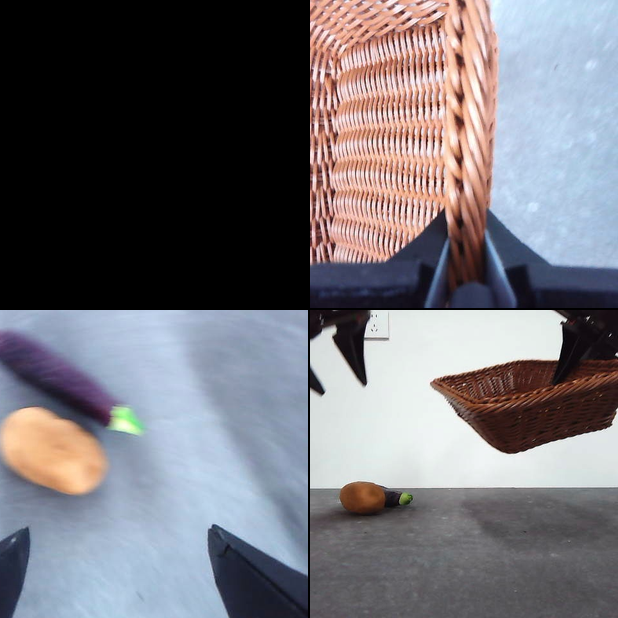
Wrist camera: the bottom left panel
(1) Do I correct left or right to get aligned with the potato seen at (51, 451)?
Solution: left
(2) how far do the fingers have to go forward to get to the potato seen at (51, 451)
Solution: 16.9 cm
